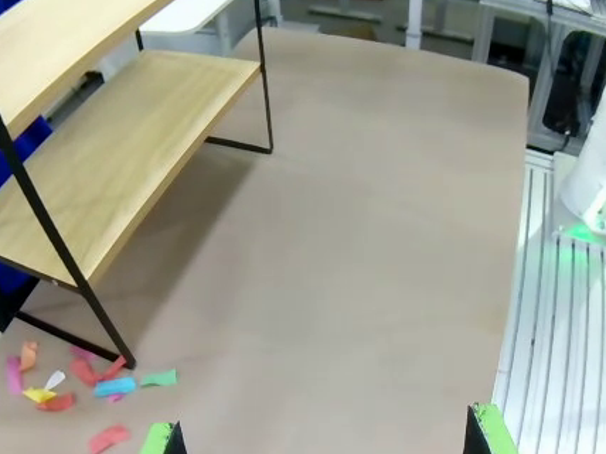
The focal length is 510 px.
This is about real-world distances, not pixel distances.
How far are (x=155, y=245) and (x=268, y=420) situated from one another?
0.299 metres

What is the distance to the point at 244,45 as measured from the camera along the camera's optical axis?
3.434 feet

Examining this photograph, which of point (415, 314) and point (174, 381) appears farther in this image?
point (415, 314)

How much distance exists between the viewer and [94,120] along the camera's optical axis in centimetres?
61.8

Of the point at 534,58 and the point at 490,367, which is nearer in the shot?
the point at 490,367

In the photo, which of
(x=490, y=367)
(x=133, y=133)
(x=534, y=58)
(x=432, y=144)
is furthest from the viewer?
(x=534, y=58)

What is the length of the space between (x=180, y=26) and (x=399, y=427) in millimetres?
1023

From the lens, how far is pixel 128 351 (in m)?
0.532

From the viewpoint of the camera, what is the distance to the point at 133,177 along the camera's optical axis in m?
0.537

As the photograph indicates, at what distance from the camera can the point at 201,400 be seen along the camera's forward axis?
0.532 m

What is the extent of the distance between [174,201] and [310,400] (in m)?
0.366

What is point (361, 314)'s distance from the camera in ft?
1.974

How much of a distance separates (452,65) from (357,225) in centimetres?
49.7

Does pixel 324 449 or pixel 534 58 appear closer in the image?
pixel 324 449

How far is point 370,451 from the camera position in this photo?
1.600 ft

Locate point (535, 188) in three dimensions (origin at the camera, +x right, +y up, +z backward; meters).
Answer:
(0.465, 0.083, -0.960)

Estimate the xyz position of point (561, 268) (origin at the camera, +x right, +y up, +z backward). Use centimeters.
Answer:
(45.0, -6.4, -81.9)

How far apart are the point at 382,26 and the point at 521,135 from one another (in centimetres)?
239.6

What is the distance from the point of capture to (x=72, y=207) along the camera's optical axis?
1.681 ft

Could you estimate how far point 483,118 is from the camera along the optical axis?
2.840 feet

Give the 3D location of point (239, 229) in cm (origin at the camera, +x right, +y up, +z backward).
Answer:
(-8.6, -0.3, -69.9)

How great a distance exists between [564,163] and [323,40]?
0.573m

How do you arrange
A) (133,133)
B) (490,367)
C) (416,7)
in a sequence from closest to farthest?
(490,367), (133,133), (416,7)
